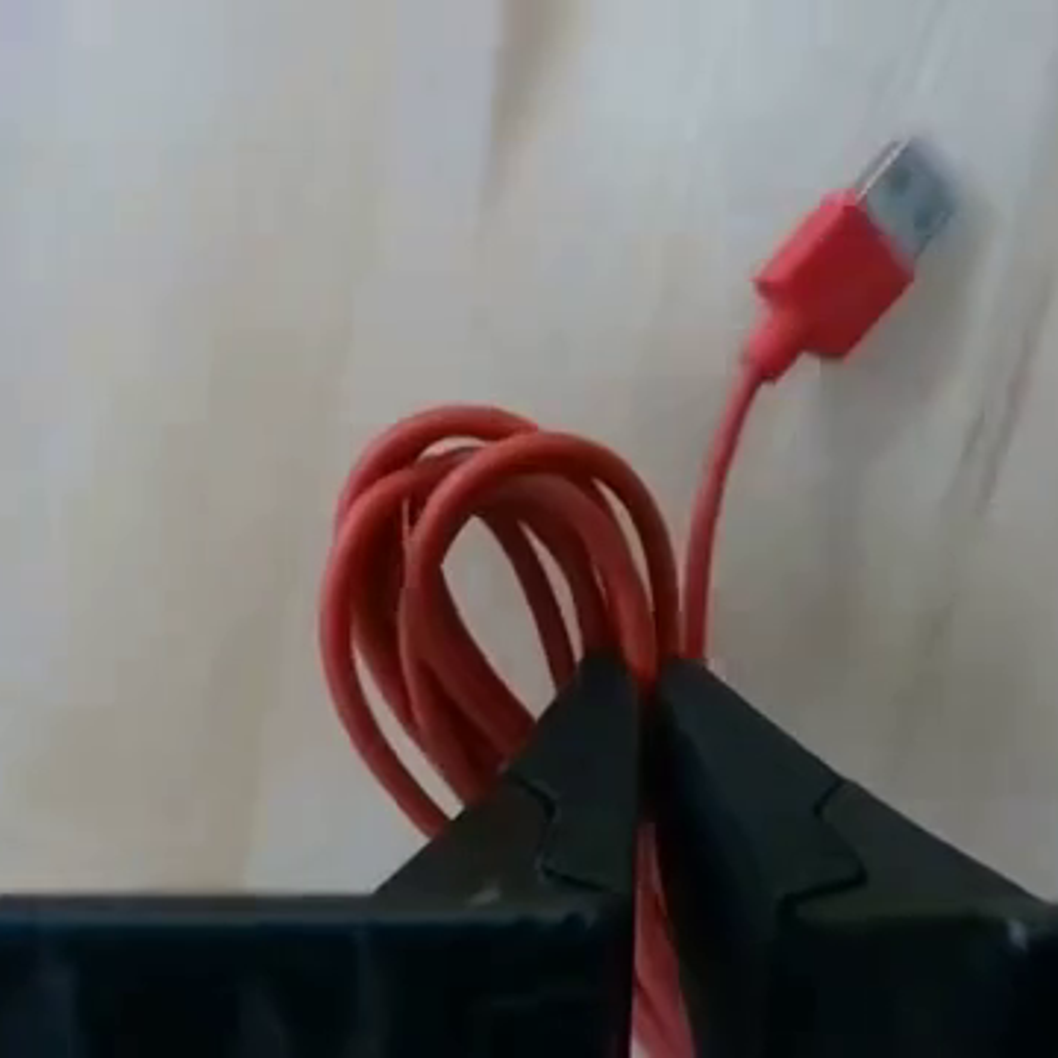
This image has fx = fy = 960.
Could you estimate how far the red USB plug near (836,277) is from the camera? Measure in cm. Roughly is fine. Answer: about 12 centimeters
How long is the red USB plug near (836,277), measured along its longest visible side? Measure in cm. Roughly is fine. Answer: about 4 centimeters
